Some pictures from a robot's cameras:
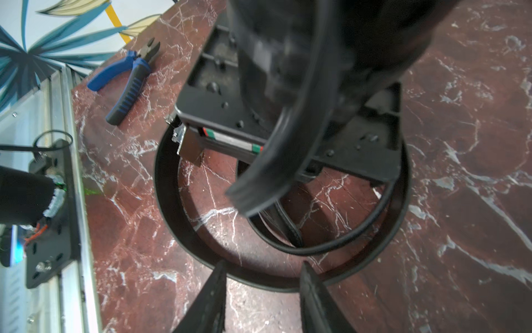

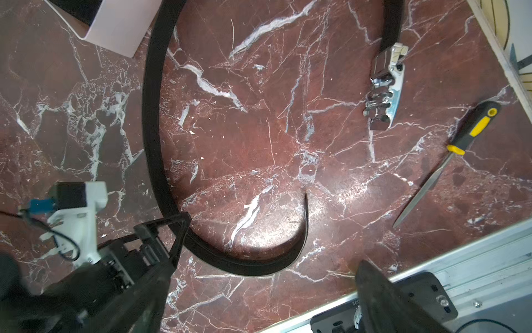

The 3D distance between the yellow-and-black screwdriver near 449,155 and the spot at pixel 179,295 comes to 486 millimeters.
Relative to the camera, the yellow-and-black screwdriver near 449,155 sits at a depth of 238 millimeters.
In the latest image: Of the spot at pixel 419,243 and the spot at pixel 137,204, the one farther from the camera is the spot at pixel 137,204.
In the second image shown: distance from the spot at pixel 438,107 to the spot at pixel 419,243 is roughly 173 millimeters
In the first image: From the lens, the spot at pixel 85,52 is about 414 millimeters away.
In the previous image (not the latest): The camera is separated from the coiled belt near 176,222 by 195 millimeters.
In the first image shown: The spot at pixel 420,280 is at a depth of 137 millimeters.
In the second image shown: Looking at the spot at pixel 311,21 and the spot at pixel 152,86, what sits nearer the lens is the spot at pixel 311,21.
